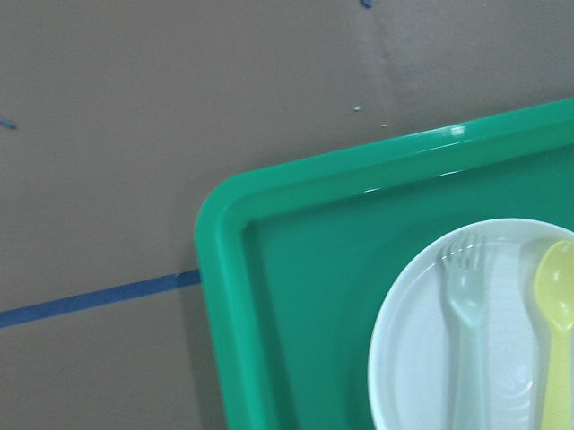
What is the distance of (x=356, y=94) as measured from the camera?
30.4 cm

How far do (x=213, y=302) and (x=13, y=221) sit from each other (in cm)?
15.9

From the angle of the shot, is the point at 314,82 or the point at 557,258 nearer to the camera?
the point at 557,258

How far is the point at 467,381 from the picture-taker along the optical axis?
0.26m

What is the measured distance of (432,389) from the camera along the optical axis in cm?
25.9

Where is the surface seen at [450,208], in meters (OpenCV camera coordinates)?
(0.111, -0.006, 0.283)

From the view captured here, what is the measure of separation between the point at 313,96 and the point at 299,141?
1.40 inches

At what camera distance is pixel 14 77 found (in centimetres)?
30.5

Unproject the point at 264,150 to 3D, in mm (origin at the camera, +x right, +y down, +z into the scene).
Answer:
(-16, -48, 300)

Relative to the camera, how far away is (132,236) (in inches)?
11.47

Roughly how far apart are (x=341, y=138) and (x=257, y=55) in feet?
0.29

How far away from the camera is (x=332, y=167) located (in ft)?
0.87

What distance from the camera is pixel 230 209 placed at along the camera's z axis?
262mm

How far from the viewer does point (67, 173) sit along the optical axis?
11.70 inches

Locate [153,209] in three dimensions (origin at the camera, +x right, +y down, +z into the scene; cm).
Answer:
(-9.4, -0.5, 29.4)

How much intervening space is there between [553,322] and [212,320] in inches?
8.53

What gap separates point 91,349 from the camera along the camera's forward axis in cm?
27.9

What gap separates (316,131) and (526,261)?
16.5cm

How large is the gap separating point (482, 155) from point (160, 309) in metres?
0.24

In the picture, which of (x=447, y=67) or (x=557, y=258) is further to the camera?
(x=447, y=67)
